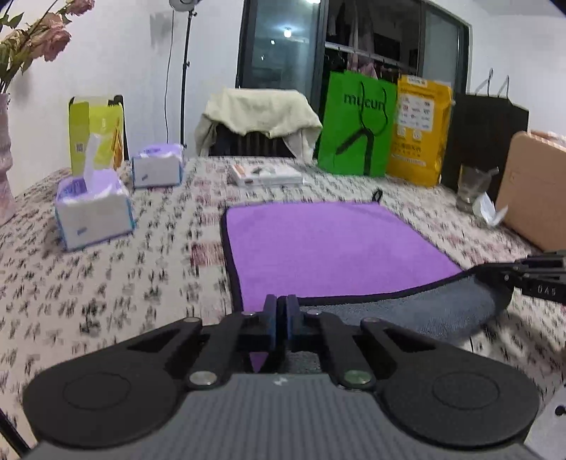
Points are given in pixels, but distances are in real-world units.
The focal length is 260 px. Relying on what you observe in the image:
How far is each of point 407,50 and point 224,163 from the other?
3.736 meters

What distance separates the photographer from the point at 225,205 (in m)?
0.404

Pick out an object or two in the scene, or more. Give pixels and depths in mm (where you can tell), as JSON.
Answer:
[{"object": "glass", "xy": [472, 191]}, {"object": "tan case", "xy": [533, 197]}, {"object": "purple towel", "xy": [328, 247], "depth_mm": 305}]

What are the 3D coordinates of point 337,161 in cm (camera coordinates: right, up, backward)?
(13.8, 18.4, -63.4)

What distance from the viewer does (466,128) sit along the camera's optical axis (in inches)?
23.71

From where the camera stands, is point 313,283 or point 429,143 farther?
point 429,143

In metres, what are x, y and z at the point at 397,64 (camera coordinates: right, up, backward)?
(1.388, 2.064, -2.484)

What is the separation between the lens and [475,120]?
21.77 inches

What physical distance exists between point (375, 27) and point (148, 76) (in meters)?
3.092

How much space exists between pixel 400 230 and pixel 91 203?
417 mm

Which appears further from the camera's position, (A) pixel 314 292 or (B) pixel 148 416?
(A) pixel 314 292

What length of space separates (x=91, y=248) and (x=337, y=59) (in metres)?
3.154

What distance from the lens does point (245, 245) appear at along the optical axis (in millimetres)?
294

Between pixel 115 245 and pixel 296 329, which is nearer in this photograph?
pixel 296 329

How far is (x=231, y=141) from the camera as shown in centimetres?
133.3

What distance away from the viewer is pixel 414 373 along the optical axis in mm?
55

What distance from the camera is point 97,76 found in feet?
2.305

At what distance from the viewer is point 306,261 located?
0.906 feet
